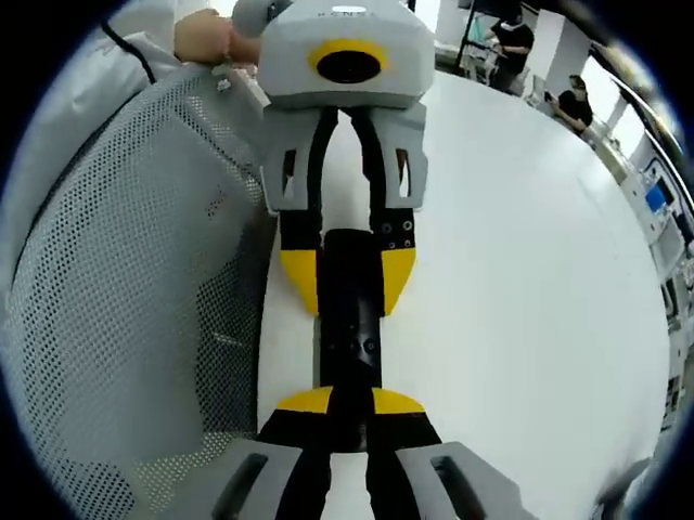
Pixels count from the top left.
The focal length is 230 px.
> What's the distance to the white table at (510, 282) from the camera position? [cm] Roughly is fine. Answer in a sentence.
In this image, the depth of the white table at (510, 282) is roughly 16 cm.
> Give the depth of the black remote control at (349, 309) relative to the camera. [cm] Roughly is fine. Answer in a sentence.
The z-distance from the camera to the black remote control at (349, 309) is 14 cm.
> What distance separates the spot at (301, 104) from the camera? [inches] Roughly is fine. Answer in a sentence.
Measured from the camera, the spot at (301, 104) is 3 in away.
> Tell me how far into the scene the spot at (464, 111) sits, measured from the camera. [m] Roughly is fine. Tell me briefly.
The depth of the spot at (464, 111) is 0.30 m.
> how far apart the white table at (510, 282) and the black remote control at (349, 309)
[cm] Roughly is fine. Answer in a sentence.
The real-world distance between the white table at (510, 282) and the black remote control at (349, 309) is approximately 14 cm.
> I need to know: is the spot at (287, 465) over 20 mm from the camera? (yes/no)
Yes
